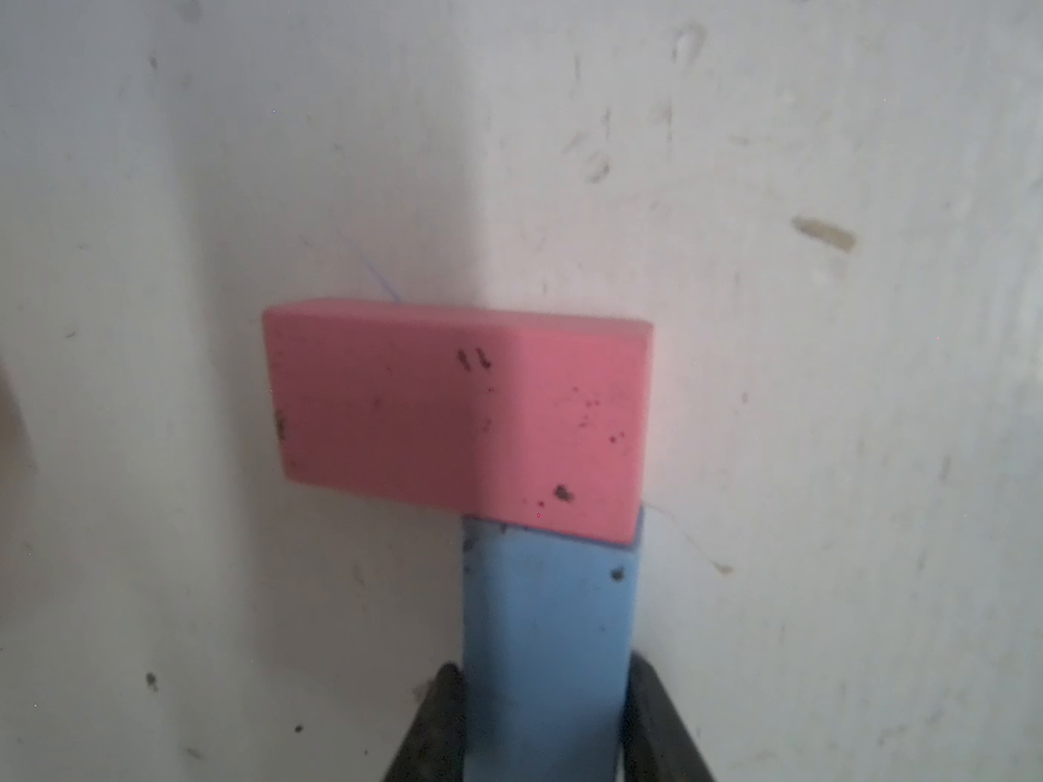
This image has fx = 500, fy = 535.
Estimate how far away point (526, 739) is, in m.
0.086
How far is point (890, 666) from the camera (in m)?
0.081
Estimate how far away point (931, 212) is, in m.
0.064
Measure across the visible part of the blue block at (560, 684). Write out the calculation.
Physical span: about 2.8 cm
Opposite edges: (465, 684), (626, 685)
Apparent span = sqrt((626 - 465)^2 + (685 - 684)^2) = 161 px
